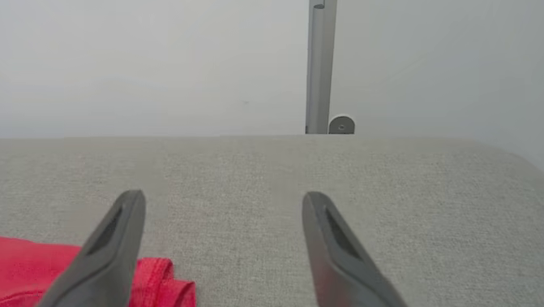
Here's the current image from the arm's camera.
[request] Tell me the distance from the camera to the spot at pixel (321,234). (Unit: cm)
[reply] around 9.3cm
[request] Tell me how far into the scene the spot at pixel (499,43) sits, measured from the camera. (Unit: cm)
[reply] around 62.2cm
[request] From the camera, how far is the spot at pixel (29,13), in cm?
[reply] around 53.7cm
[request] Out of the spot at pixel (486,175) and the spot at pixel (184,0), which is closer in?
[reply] the spot at pixel (486,175)
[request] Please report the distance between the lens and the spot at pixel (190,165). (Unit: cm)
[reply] around 38.0cm
